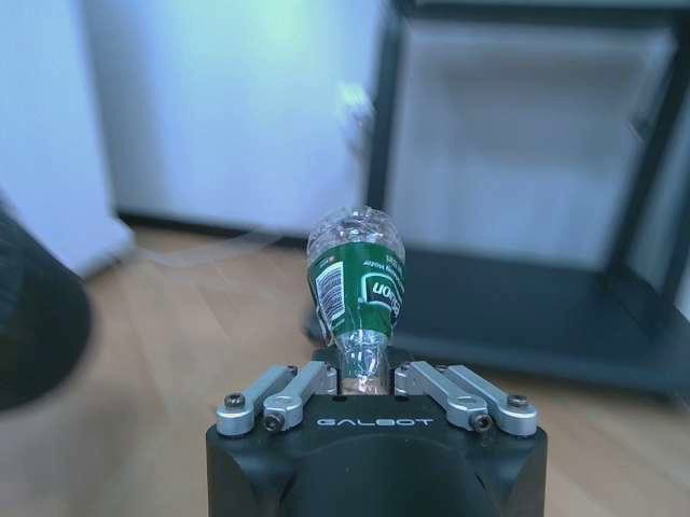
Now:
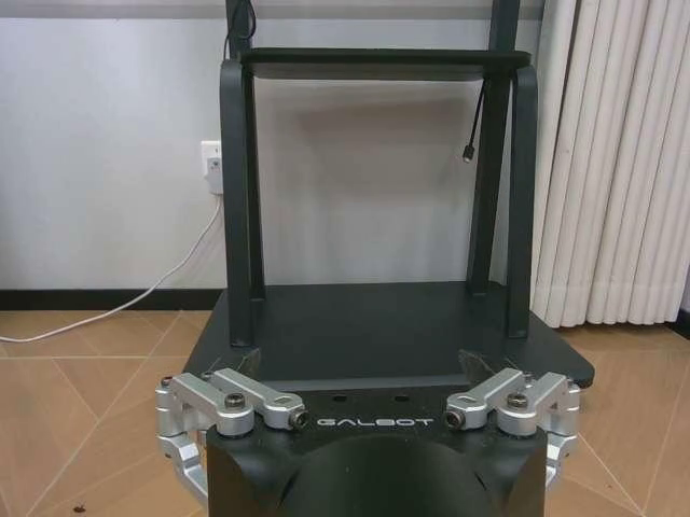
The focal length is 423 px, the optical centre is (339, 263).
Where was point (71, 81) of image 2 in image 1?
[231, 28]
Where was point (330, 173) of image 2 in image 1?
[469, 136]
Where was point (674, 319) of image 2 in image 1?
out of view
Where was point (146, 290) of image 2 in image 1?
[275, 236]
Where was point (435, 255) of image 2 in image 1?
[570, 235]
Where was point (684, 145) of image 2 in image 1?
out of view
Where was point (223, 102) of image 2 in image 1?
[382, 55]
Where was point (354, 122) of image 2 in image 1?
[505, 82]
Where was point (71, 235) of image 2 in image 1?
[215, 175]
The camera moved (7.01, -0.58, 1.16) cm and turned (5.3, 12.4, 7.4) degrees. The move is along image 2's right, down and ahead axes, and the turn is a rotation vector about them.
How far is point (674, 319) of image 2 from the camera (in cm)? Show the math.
Same point in image 1: out of view, so can't triangulate
Depth by eye ≈ 98.1 cm
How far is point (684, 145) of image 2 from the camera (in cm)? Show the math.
Same point in image 1: out of view, so can't triangulate
Depth by eye ≈ 85.5 cm
